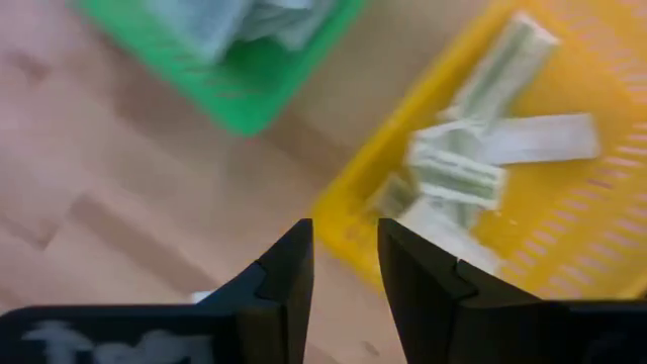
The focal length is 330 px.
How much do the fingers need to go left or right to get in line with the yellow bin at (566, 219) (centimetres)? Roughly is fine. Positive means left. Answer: -11
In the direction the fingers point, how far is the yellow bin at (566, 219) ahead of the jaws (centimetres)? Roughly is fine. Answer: 5
